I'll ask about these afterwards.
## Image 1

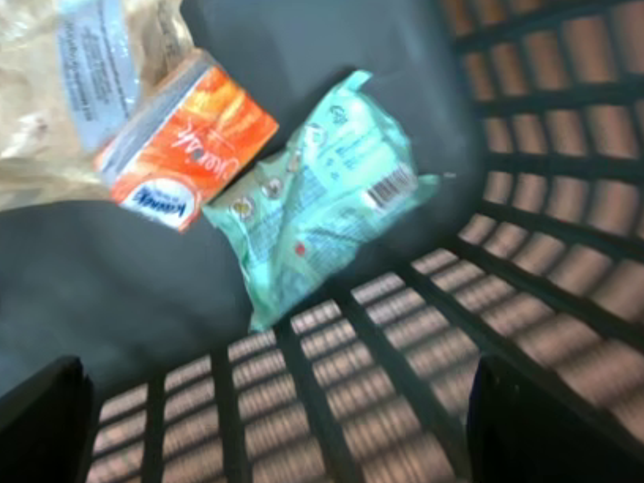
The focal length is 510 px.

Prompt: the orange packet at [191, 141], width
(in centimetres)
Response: 5.2 cm

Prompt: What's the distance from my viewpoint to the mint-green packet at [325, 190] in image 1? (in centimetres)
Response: 26.2 cm

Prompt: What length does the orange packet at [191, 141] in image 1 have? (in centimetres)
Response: 7.6 cm

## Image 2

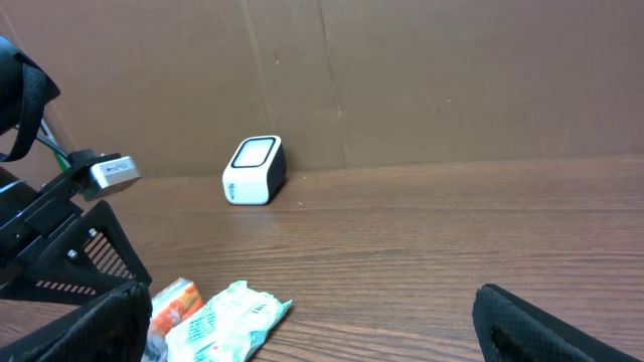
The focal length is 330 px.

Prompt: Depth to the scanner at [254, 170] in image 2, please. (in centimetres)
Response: 56.8 cm

